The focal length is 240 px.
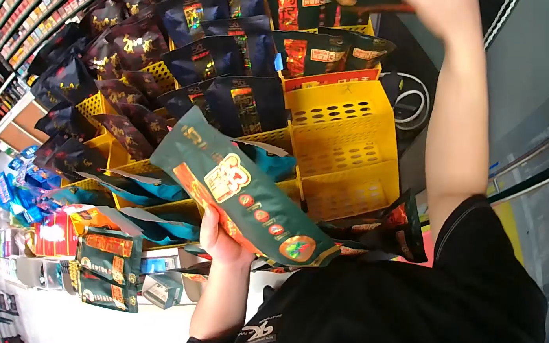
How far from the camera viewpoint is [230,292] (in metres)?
0.333

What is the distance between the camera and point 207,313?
33.7cm

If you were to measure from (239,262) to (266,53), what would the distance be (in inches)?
16.90

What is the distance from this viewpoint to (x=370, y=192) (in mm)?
664

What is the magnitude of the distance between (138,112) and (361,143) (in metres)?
0.585

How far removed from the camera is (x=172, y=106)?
1.486 feet

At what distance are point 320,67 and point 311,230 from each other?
385 millimetres

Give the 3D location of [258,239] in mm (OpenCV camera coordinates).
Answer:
(-19, 77, 269)

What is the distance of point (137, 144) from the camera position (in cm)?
50.8

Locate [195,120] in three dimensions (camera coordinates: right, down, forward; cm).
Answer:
(-6.3, -4.0, 18.0)

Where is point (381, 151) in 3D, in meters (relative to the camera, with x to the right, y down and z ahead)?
(0.298, -0.056, 0.628)

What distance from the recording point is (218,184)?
0.776 feet

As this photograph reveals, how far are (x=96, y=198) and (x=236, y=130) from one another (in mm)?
462

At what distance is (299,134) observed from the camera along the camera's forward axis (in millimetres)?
570

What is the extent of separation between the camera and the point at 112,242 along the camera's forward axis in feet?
1.789

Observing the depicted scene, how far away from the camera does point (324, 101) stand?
23.83 inches
